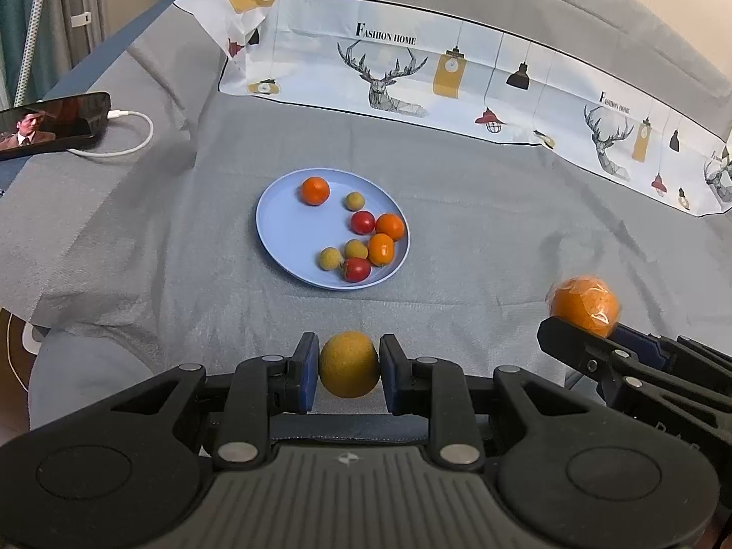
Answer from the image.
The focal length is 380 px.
Could the gripper sweep through the whole left half of the photo and hit the phone at (42,128)?
=> yes
To keep the phone at (42,128) in view, which half of the photo should you cover, the right or left?
=> right
Pulled directly away from the camera, would the yellow-brown round fruit at (350,369) lead the way ahead of the phone at (42,128)?
=> no
In a camera frame with z pointing forward, is the z-offset from the yellow-brown round fruit at (350,369) to the phone at (42,128) positive or negative?
=> positive
